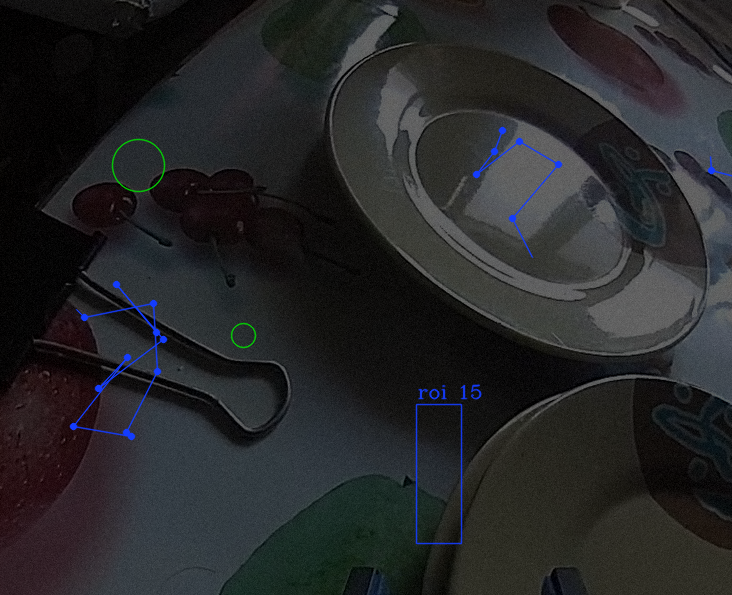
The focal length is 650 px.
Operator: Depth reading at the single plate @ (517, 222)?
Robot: 8.5 in
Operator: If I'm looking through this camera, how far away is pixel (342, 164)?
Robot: 7.4 in
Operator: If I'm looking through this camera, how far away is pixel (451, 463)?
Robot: 6.4 in
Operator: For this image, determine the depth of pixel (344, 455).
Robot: 6.2 in
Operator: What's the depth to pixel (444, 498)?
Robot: 6.2 in
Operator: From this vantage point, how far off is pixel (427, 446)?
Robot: 6.5 in
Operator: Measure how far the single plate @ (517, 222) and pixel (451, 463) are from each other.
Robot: 3.6 in
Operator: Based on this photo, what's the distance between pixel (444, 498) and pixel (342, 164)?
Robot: 3.9 in
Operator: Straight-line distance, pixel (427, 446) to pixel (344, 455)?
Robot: 0.9 in
